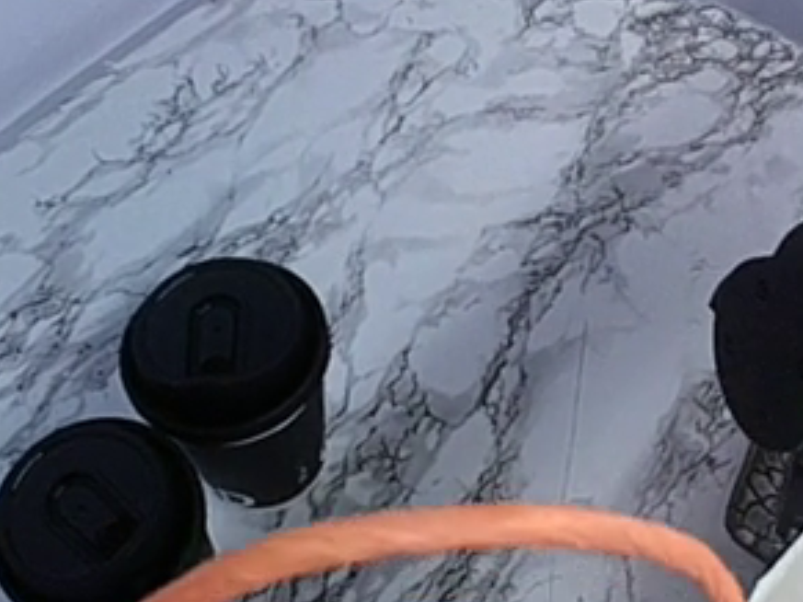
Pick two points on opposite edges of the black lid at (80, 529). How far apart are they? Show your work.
Physical size ≈ 8.5 cm
Edges: (6, 587), (181, 452)
Size in pixels = √((181 − 6)² + (587 − 452)²) = 221 px
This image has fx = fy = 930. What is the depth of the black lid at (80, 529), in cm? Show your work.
Distance from the camera = focal length × physical size ÷ size in pixels = 930 × 8.5 ÷ 221 = 35.8 cm
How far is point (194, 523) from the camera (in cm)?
34.3
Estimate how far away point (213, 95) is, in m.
0.628
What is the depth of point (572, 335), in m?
0.506
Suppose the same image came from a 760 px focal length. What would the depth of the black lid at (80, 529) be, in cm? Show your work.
Distance from the camera = focal length × physical size ÷ size in pixels = 760 × 8.5 ÷ 221 = 29.2 cm
